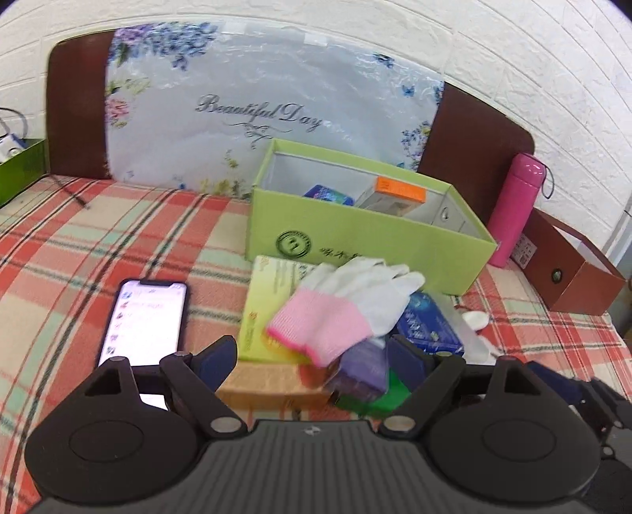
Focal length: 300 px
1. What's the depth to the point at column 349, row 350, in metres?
0.192
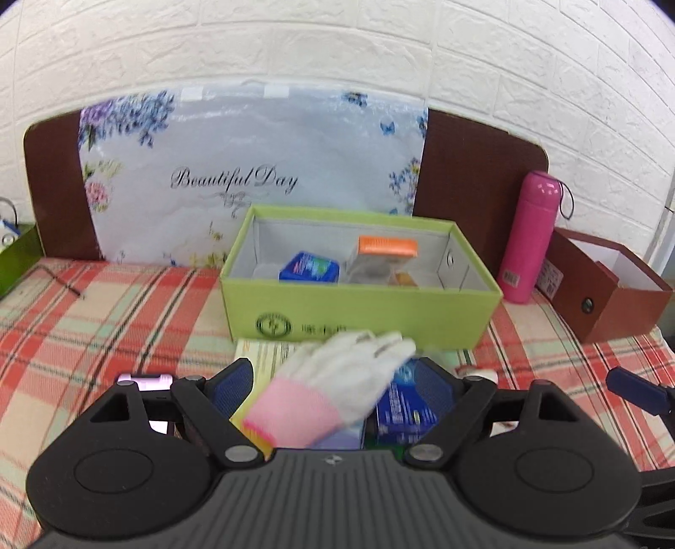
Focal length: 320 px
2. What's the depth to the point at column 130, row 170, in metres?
0.347
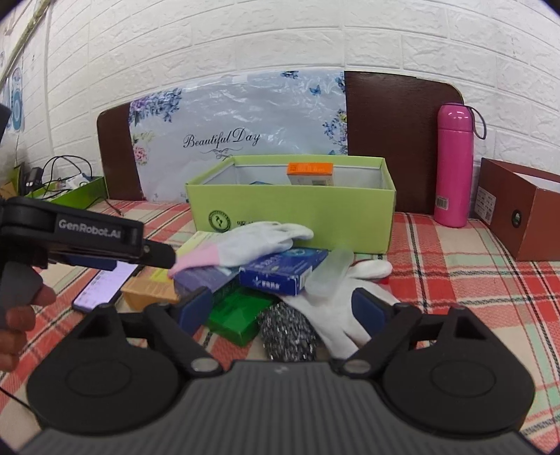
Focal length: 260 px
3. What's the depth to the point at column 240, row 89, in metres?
0.425
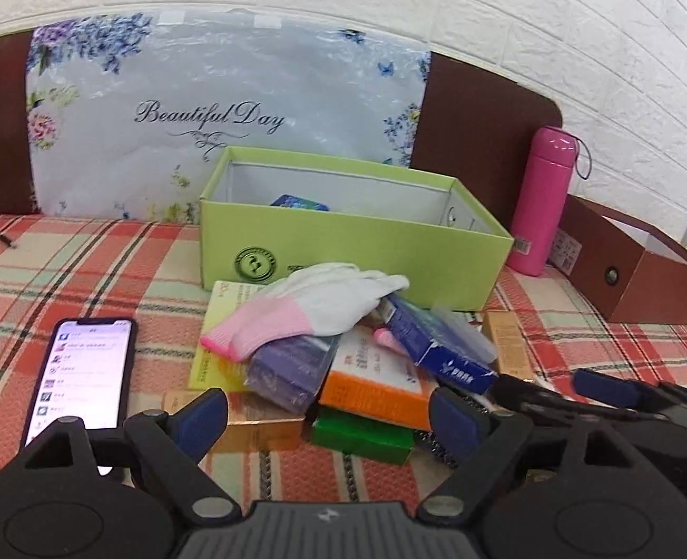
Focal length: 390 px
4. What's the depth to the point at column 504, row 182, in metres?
0.493
